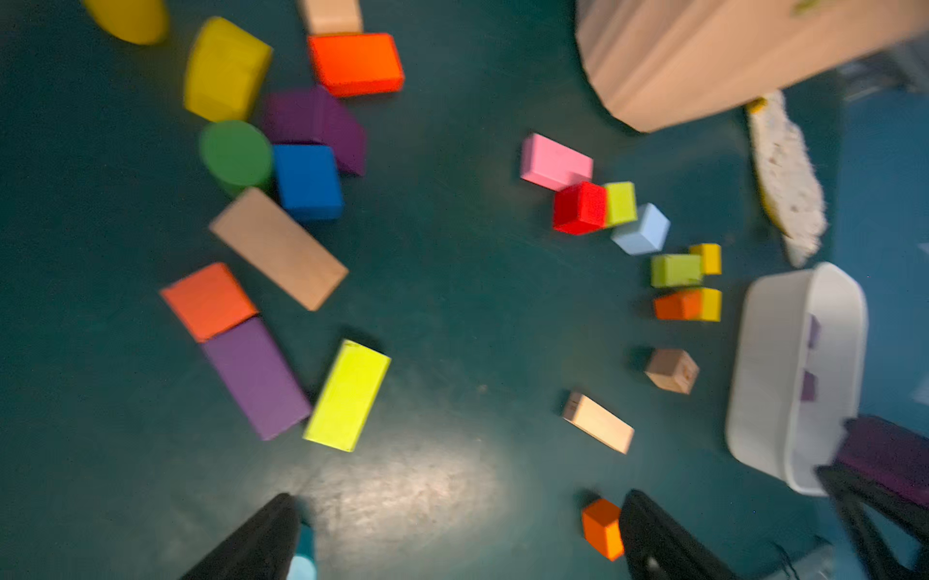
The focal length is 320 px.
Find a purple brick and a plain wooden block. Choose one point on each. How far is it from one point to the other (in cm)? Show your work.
Purple brick: at (243, 353), depth ≈ 17.6 cm
Plain wooden block: at (253, 224), depth ≈ 16.5 cm
Difference in the image plane ≈ 6.4 cm
Depth difference = 17.6 - 16.5 = 1.1 cm
Straight-line distance = √(difference in the image plane² + depth difference²) = √(6.4² + 1.1²) = 6.5 cm
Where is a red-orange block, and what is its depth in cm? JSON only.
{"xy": [208, 300], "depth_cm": 16.9}
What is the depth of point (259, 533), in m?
0.079
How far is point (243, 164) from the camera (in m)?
0.161
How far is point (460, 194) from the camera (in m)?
0.243
